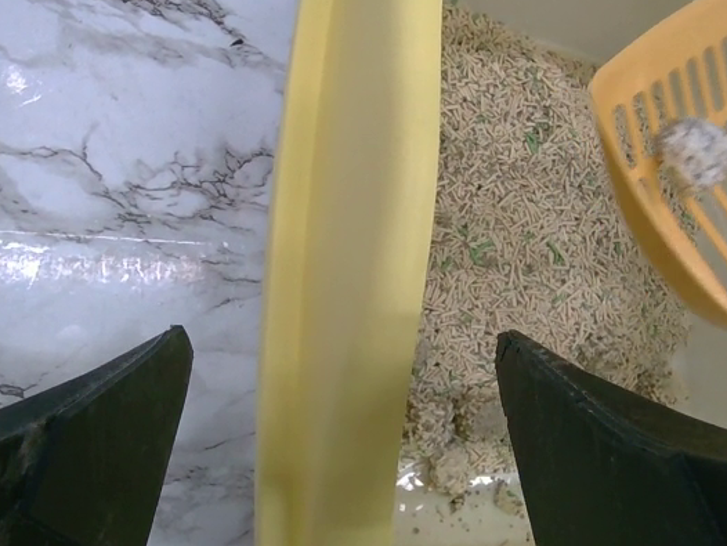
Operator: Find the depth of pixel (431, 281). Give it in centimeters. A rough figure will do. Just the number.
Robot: 29
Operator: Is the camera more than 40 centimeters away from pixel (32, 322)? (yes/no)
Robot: No
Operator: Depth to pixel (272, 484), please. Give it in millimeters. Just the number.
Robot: 182
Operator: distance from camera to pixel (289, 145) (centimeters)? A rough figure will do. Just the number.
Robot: 20
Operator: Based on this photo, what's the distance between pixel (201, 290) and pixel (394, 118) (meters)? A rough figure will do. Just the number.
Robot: 0.15
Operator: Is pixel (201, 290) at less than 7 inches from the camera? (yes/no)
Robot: No
